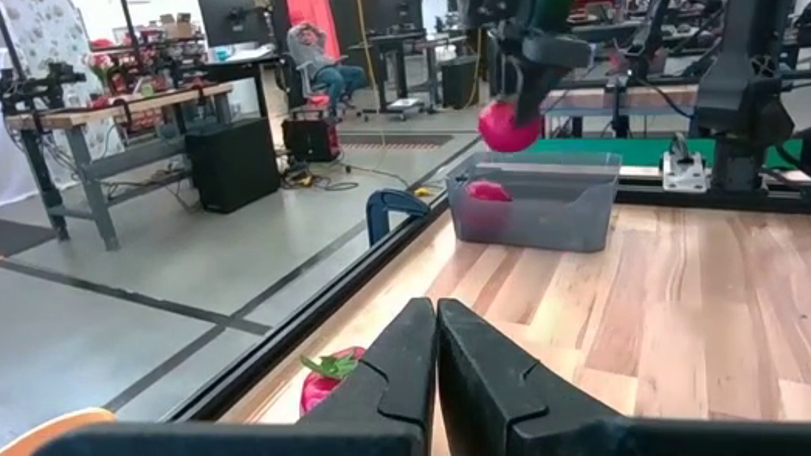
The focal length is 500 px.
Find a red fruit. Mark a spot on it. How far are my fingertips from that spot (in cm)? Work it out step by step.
Where the fingertips would meet: at (439, 324), depth ≈ 11.0 cm
Red fruit: at (507, 138), depth ≈ 54.9 cm
Ahead = object depth − fingertip depth = 54.9 − 11.0 = 43.9 cm
Right of the fingertips ≈ 11.6 cm
Down from the fingertips ≈ -12.6 cm
Total distance = √(ahead² + right² + down²) = √(43.9² + 11.6² + (-12.6)²) = 47.1 cm
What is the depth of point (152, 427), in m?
0.035
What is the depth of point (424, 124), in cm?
582.5
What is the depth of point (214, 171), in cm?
366.6
